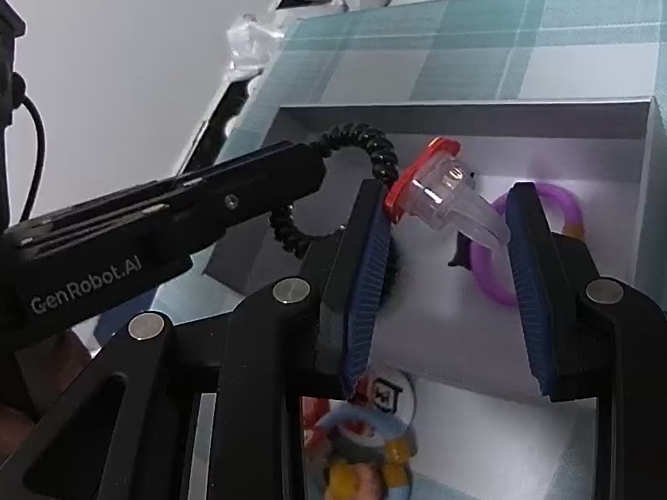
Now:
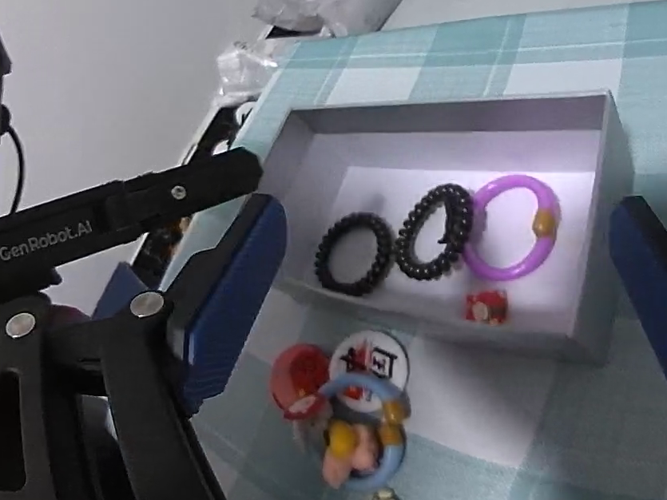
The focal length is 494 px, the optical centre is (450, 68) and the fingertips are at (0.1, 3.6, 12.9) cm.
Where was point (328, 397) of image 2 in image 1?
[328, 431]
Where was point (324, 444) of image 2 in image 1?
[324, 482]
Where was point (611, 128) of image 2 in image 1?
[654, 137]
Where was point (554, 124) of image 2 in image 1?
[593, 131]
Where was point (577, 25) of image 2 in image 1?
[606, 2]
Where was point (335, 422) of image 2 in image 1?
[334, 459]
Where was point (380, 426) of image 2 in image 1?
[384, 465]
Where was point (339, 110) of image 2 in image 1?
[335, 109]
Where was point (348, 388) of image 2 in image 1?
[350, 421]
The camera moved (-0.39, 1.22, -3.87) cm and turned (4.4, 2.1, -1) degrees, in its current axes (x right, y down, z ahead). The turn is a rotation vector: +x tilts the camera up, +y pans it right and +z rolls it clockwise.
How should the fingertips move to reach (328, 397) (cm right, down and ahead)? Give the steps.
In image 1: (328, 431)
Lens distortion: too large to triangulate
Depth: about 19.3 cm
Right of the camera: about -5.9 cm
Down from the camera: about 15.8 cm
Offset = (right, down, depth) - fingertips = (-5.9, 15.8, 19.3) - (0.1, 3.6, 12.9) = (-6.0, 12.2, 6.4) cm
If I closed now, would that point be between the fingertips? no
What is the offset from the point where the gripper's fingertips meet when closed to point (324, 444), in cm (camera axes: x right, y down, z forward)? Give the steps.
In image 1: (324, 482)
Lens distortion: too large to triangulate
Depth: about 16.9 cm
Right of the camera: about -5.7 cm
Down from the camera: about 16.9 cm
Offset = (right, down, depth) - fingertips = (-5.7, 16.9, 16.9) - (0.1, 3.6, 12.9) = (-5.8, 13.3, 4.0) cm
If I closed now, would that point be between the fingertips? no
